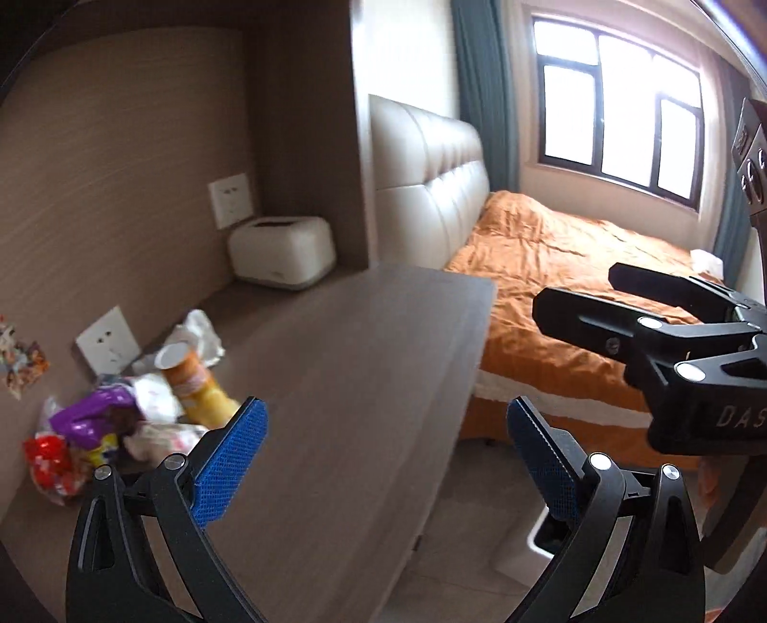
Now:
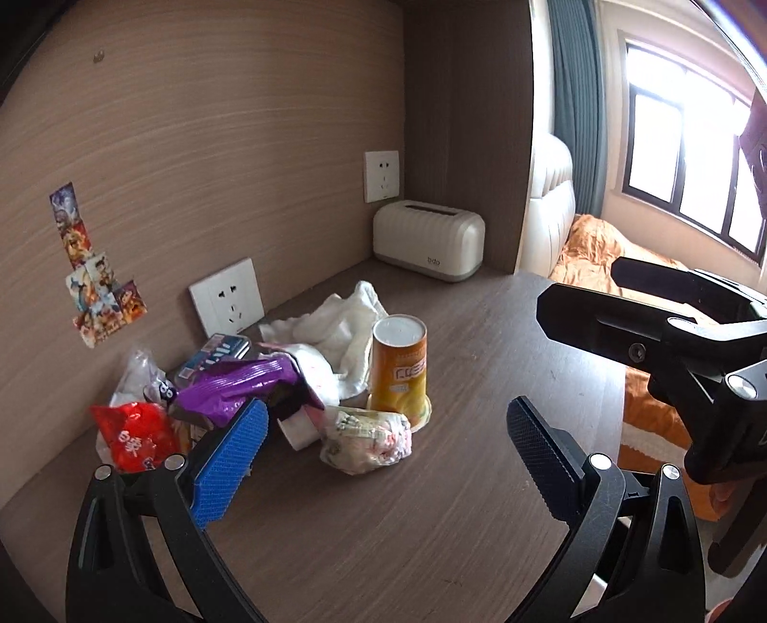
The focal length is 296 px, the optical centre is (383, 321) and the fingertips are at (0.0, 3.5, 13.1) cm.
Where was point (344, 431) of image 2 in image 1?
[148, 440]
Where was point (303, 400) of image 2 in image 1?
[137, 419]
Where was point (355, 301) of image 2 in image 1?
[183, 329]
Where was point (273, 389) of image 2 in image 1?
[110, 412]
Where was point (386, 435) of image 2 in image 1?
[172, 443]
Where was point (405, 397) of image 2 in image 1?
[198, 409]
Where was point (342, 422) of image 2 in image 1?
[145, 434]
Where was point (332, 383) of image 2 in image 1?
[169, 403]
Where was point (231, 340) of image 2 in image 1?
[109, 378]
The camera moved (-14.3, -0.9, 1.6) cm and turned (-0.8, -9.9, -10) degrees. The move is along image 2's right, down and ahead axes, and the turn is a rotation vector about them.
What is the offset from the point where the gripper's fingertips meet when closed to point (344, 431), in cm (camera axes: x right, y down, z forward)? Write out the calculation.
In image 1: (148, 440)
Lens distortion: too large to triangulate
Depth ~ 18.1 cm
Right of the camera ~ -2.5 cm
Down from the camera ~ 7.1 cm
Offset = (right, down, depth) - fingertips = (-2.5, 7.1, 18.1) - (0.0, 3.5, 13.1) = (-2.5, 3.6, 5.0) cm
Would the fingertips close on that exact spot? no
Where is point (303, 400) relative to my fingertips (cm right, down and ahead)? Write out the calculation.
In image 1: (137, 419)
Lens distortion: too large to triangulate
Depth ~ 21.9 cm
Right of the camera ~ -6.3 cm
Down from the camera ~ 6.2 cm
Offset = (right, down, depth) - fingertips = (-6.3, 6.2, 21.9) - (0.0, 3.5, 13.1) = (-6.3, 2.7, 8.8) cm
Would the fingertips close on that exact spot? no
